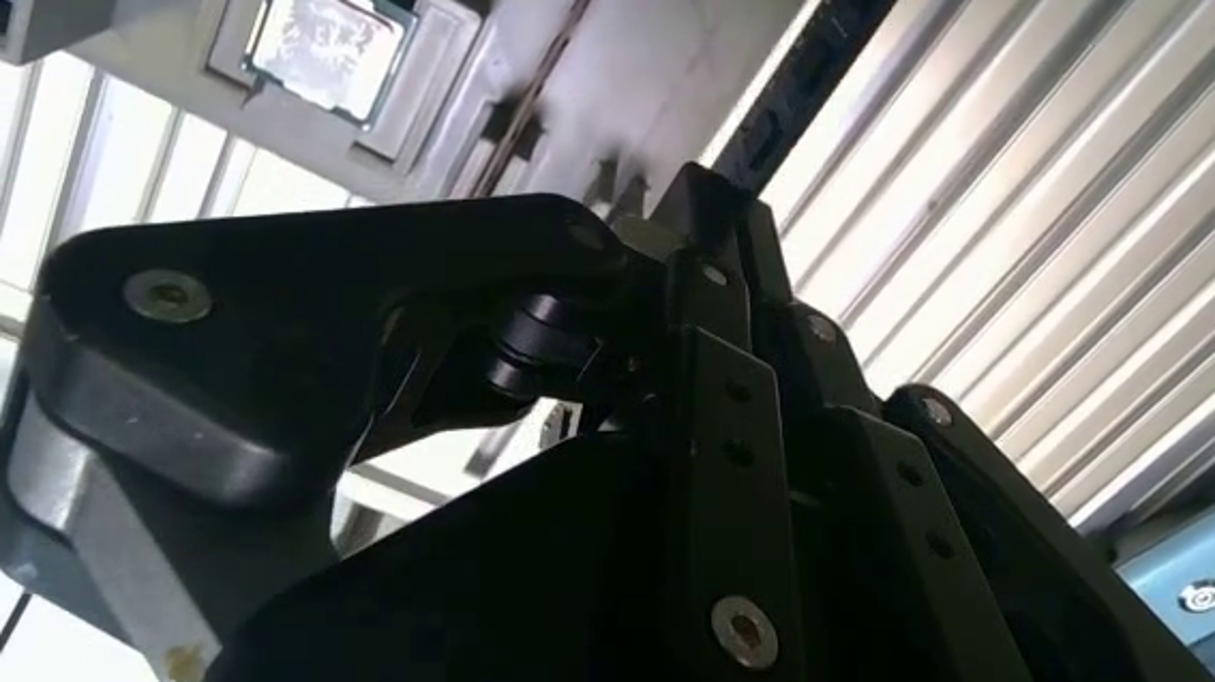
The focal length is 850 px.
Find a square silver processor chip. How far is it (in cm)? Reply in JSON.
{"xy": [326, 41], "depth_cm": 22.2}
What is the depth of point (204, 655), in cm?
6.1
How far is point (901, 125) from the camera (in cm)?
25.6
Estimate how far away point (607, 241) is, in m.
0.118
